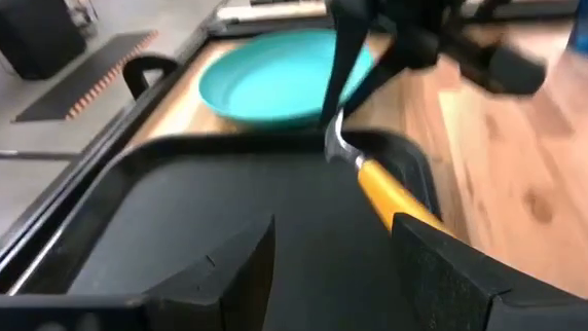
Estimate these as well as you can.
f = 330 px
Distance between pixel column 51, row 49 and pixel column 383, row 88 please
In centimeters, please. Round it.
343 cm

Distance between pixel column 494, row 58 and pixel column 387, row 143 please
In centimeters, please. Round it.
18 cm

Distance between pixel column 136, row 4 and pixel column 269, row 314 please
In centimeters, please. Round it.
464 cm

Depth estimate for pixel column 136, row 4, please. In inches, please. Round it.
158 in

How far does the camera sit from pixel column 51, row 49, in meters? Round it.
2.94 m

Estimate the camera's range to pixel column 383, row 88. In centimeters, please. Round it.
46 cm

